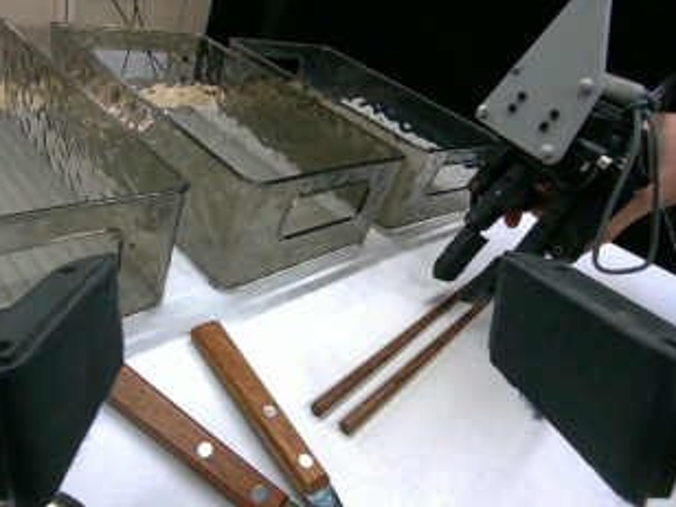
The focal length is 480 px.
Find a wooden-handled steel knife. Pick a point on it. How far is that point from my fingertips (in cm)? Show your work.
Where the fingertips would meet: pixel (310, 275), depth ≈ 11.4 cm
Wooden-handled steel knife: pixel (134, 398), depth ≈ 20.2 cm
Ahead = object depth - fingertip depth = 20.2 - 11.4 = 8.8 cm
Right of the fingertips ≈ -6.7 cm
Down from the fingertips ≈ 5.8 cm
Total distance = √(ahead² + right² + down²) = √(8.8² + (-6.7)² + 5.8²) = 12.5 cm
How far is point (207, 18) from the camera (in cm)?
159.7
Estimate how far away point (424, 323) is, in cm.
31.0
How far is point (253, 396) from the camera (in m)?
0.218
